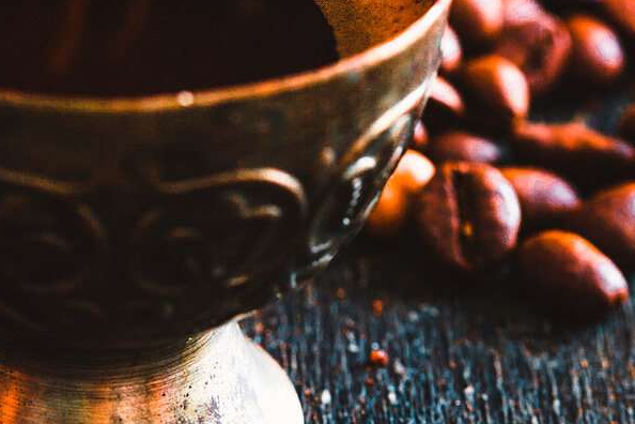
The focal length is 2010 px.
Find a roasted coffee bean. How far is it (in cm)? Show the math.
Pixel: (568, 276)
Opposite edges: (517, 253), (624, 300)
Size in pixels = √((624 − 517)² + (300 − 253)²) = 117 px
Actual size ≈ 1.2 cm
Depth = focal length × actual size ÷ size in pixels = 2010 × 1.2 ÷ 117 = 20.6 cm
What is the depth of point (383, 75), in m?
0.154
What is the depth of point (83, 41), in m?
0.168
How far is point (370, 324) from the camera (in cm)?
20.0
